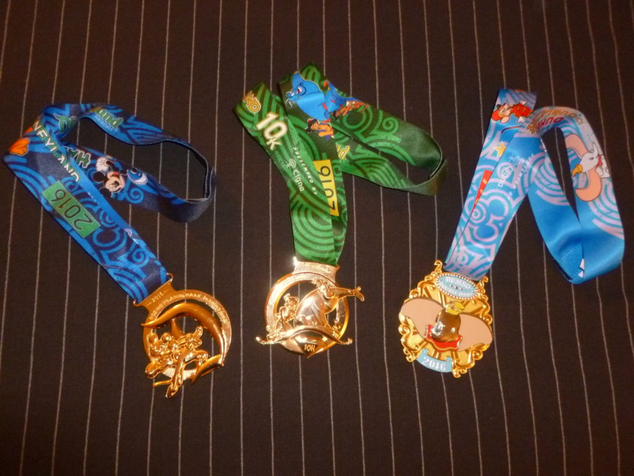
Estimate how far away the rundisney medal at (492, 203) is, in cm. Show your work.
Endpoints: (576, 109), (456, 377)
Physical size ≈ 28.5 cm
Apparent size = √((576 − 456)² + (377 − 109)²) = 294 px
Focal length ≈ 510 px
Distance = focal length × physical size / apparent size = 510 × 28.5 / 294 = 49.4 cm
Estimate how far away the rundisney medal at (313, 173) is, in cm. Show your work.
Endpoints: (313, 65), (313, 356)
Physical size ≈ 27.9 cm
Apparent size = 356 − 65 = 291 px
Distance = focal length × physical size / apparent size = 510 × 27.9 / 291 = 48.9 cm
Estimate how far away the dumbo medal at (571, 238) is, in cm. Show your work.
Endpoints: (579, 110), (456, 377)
Physical size ≈ 28.5 cm
Apparent size = √((579 − 456)² + (377 − 110)²) = 294 px
Distance = focal length × physical size / apparent size = 510 × 28.5 / 294 = 49.4 cm
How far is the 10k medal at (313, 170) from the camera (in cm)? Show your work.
Endpoints: (310, 64), (310, 356)
Physical size ≈ 27.9 cm
Apparent size = 356 − 64 = 292 px
Distance = focal length × physical size / apparent size = 510 × 27.9 / 292 = 48.7 cm
